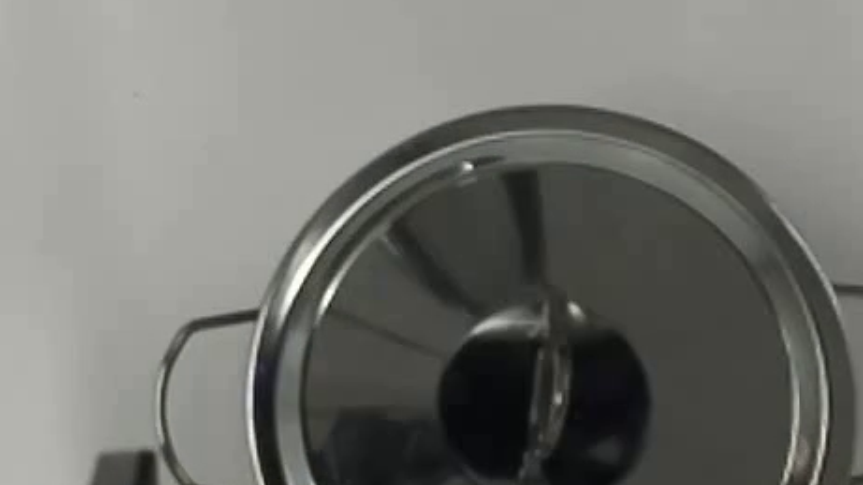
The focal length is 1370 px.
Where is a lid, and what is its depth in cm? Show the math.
Pixel: (555, 360)
Opposite edges: (249, 400), (850, 400)
Size in the image = 850 - 249 = 601 px
Real size ≈ 9.9 cm
Depth = focal length · real size / size in the image = 1370 · 9.9 / 601 = 22.6 cm
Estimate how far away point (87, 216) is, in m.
0.305
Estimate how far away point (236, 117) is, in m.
0.302
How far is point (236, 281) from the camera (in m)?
0.302
